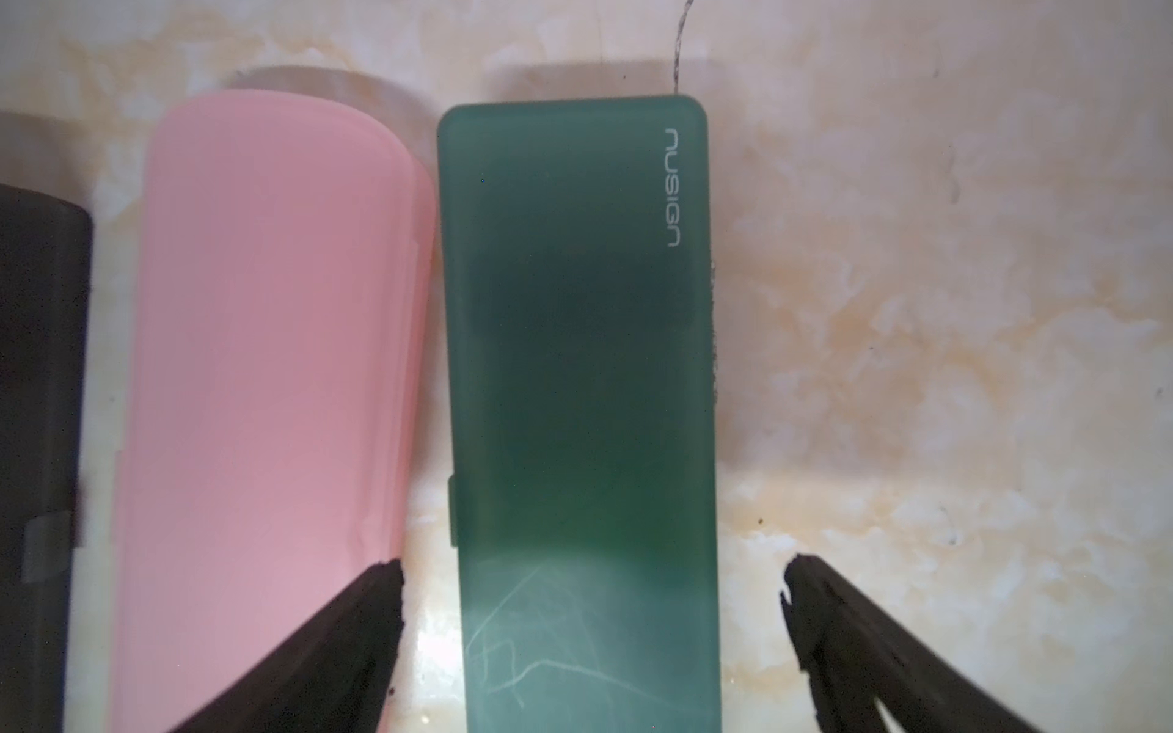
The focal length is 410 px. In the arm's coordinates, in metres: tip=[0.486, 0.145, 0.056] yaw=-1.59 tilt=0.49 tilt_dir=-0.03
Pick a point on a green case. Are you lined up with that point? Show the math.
Green case: at (572, 184)
Going straight down, the gripper lands at: (607, 565)
Error right in the picture ≈ -0.011 m
Error up in the picture ≈ 0.095 m
Picture right, in the arm's axes = (cos(yaw), sin(yaw)) = (cos(-1.59), sin(-1.59)) = (-0.019, -1.000)
Picture up, in the arm's axes = (-sin(yaw), cos(yaw)) = (1.000, -0.019)
Move = error right * picture right + error up * picture up = -0.011 * (-0.019, -1.000) + 0.095 * (1.000, -0.019) = (0.095, 0.009) m
New position = tip + move = (0.486, 0.145) + (0.095, 0.009) = (0.581, 0.154) m
Distance to move = sqrt(0.095^2 + 0.009^2) = 0.095 m
Lined up (within 0.02 m)? 0.095 >= 0.02, so no
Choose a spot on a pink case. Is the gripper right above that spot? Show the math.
Pink case: at (291, 200)
Going straight down, the gripper lands at: (607, 565)
Error right in the picture ≈ -0.090 m
Error up in the picture ≈ 0.094 m
Picture right, in the arm's axes = (cos(yaw), sin(yaw)) = (cos(-1.59), sin(-1.59)) = (-0.019, -1.000)
Picture up, in the arm's axes = (-sin(yaw), cos(yaw)) = (1.000, -0.019)
Move = error right * picture right + error up * picture up = -0.090 * (-0.019, -1.000) + 0.094 * (1.000, -0.019) = (0.096, 0.088) m
New position = tip + move = (0.486, 0.145) + (0.096, 0.088) = (0.582, 0.233) m
Distance to move = sqrt(0.096^2 + 0.088^2) = 0.130 m
Lined up (within 0.02 m)? 0.130 >= 0.02, so no
